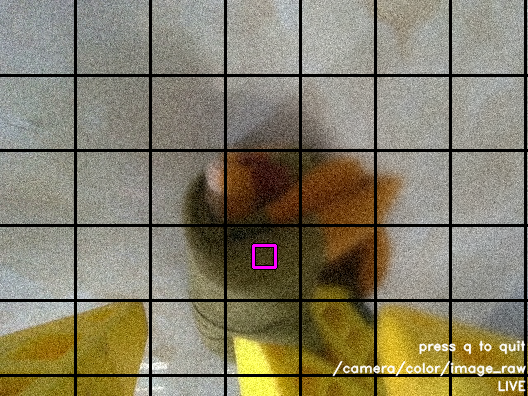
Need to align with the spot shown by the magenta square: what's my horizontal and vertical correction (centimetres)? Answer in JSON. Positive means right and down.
{"right_cm": 0.1, "down_cm": -1.6}

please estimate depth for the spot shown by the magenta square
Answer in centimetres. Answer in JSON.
{"result_cm": 9.4}

